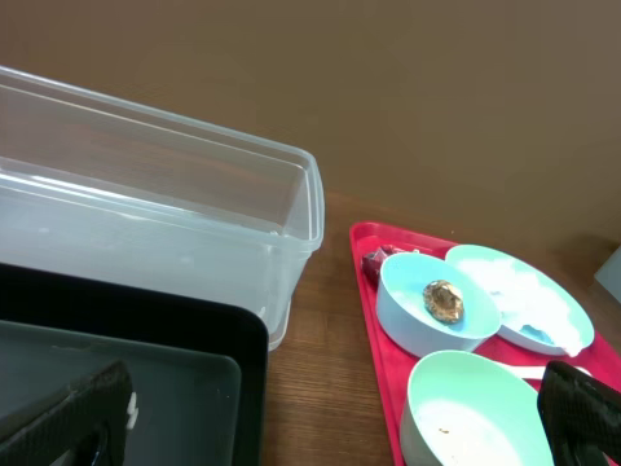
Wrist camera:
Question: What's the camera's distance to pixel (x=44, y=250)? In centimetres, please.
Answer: 28.1

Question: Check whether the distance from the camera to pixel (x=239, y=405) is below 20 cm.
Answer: No

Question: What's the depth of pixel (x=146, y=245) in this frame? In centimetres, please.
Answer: 27.3

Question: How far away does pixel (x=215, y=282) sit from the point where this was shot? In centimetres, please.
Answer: 29.4

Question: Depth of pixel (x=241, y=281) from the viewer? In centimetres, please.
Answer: 29.6

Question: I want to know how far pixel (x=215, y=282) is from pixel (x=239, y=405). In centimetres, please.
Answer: 8.3

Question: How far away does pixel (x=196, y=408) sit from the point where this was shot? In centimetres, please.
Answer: 27.3

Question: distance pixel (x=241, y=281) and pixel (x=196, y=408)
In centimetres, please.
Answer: 8.6

